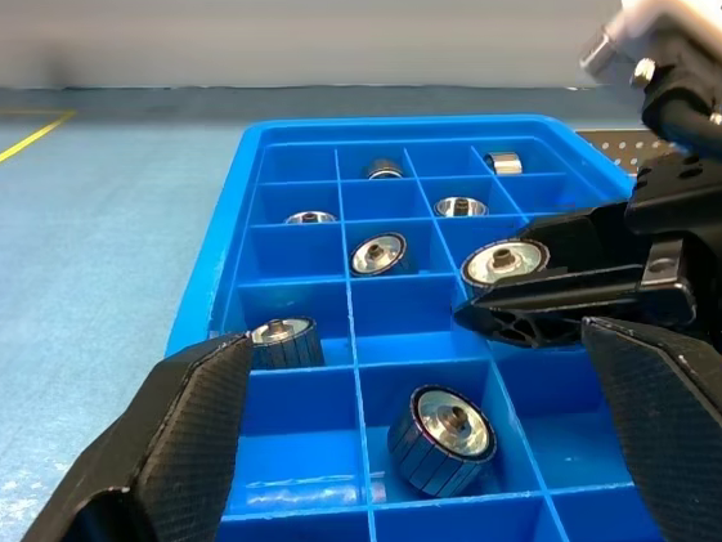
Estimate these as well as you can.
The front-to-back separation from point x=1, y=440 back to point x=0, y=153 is 26 centimetres.
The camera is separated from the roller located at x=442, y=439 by 17 centimetres.
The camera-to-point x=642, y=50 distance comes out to 13 centimetres.
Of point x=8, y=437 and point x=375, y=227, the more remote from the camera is point x=375, y=227.
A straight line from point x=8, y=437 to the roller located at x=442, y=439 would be 18 centimetres long.
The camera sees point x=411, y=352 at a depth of 24 centimetres.
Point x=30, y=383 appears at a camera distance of 23 centimetres.
